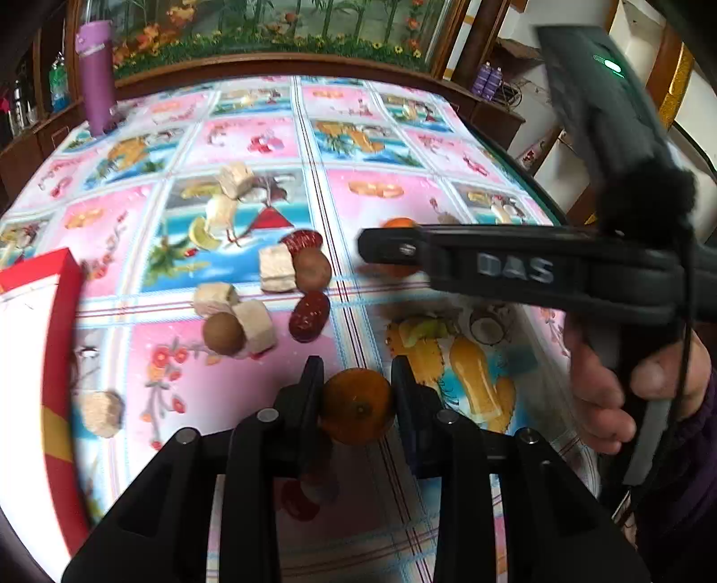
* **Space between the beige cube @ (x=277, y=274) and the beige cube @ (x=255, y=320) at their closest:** 17 mm
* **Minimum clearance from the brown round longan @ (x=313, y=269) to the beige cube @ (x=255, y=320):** 26 mm
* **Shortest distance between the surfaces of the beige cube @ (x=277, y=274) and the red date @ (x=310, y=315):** 10 mm
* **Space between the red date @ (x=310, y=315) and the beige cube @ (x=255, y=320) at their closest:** 10 mm
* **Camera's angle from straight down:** 37°
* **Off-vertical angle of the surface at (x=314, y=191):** 90°
